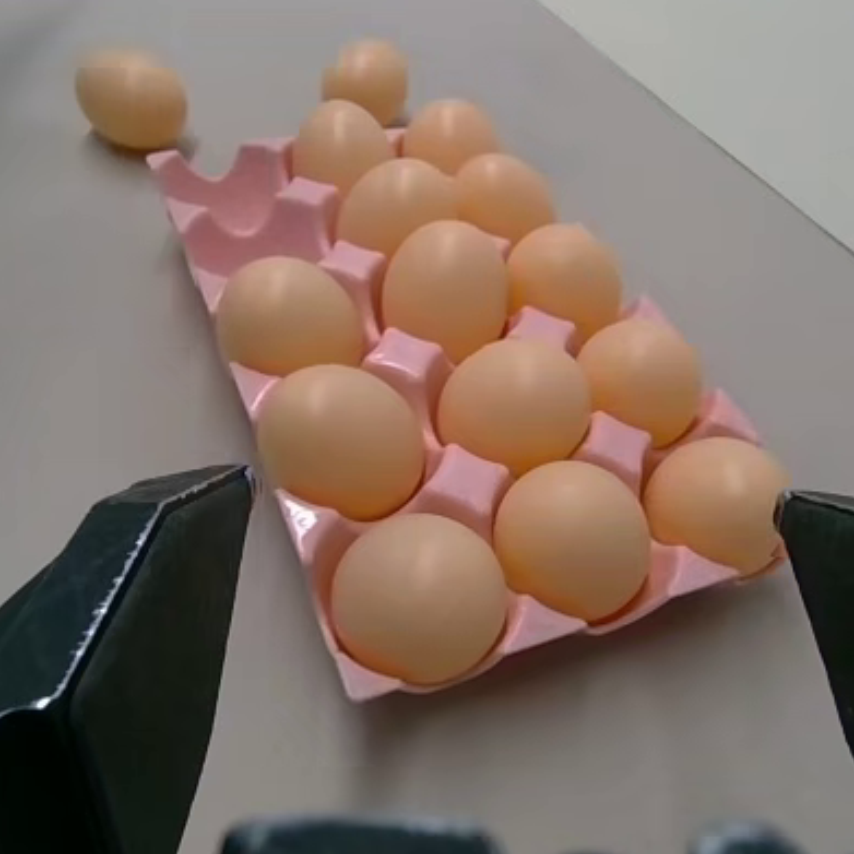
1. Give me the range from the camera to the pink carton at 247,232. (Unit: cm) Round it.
30cm
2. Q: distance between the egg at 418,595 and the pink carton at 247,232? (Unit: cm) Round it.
17cm
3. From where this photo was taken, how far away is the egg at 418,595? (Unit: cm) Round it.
19cm
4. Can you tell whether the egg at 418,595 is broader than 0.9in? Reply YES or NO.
YES
